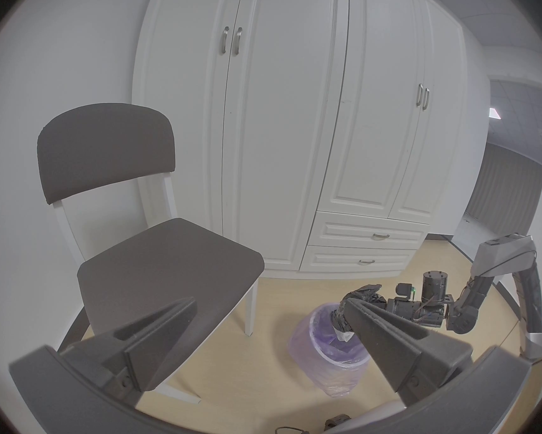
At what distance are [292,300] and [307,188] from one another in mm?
559

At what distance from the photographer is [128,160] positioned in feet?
1.086

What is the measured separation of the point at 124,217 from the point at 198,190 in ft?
1.774

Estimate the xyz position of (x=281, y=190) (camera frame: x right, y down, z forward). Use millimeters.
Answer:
(43, -107, 644)

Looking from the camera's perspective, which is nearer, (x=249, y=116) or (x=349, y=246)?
(x=249, y=116)

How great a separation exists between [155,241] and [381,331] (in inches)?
19.60

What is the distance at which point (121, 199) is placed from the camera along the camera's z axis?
2.258 ft

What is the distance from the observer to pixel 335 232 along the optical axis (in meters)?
0.742

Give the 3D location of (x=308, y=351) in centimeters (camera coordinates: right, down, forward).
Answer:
(11.0, 38.9, 38.1)

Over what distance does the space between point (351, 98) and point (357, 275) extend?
0.940 meters

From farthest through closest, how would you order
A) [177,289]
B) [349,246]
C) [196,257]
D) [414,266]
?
1. [414,266]
2. [349,246]
3. [196,257]
4. [177,289]

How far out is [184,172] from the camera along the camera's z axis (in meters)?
0.593

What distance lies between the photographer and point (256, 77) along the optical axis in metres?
0.448

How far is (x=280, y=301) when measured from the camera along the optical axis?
0.765 m

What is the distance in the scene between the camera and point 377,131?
1.758 feet

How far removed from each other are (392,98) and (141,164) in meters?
0.911

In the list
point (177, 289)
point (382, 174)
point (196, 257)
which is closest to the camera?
point (177, 289)

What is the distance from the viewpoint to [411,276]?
97.3cm

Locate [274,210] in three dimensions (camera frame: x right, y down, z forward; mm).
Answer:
(16, -28, 686)

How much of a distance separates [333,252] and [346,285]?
27.2 centimetres

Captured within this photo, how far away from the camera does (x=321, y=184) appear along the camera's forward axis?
0.638 metres

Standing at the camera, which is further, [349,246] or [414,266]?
[414,266]
